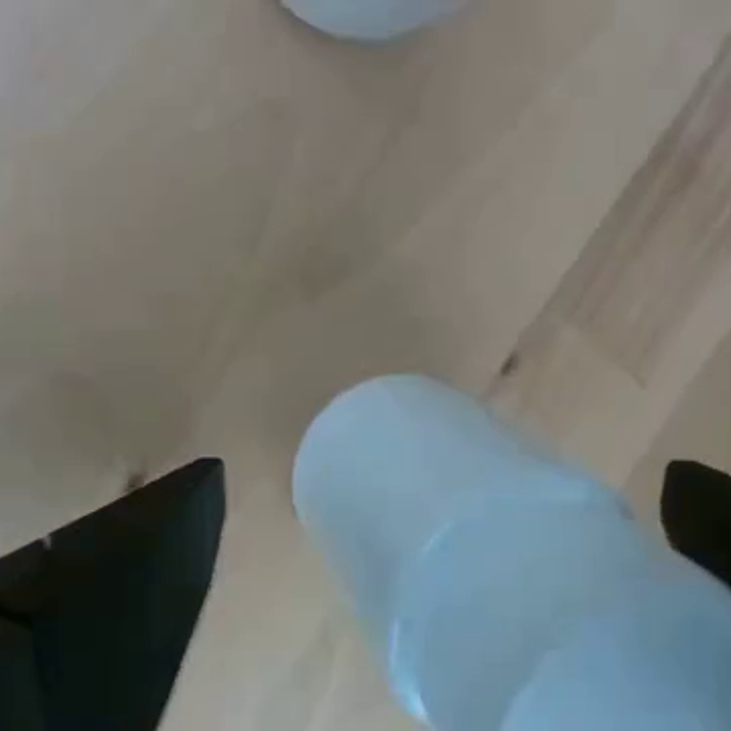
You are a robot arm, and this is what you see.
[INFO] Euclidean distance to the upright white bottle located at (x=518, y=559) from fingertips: 0.036 meters
